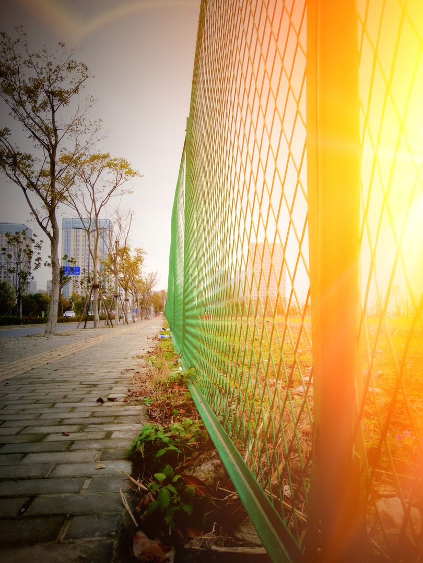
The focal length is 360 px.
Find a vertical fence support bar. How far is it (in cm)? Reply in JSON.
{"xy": [185, 232], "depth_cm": 268.9}
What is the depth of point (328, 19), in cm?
77.8
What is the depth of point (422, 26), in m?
0.67
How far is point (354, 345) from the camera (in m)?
0.78
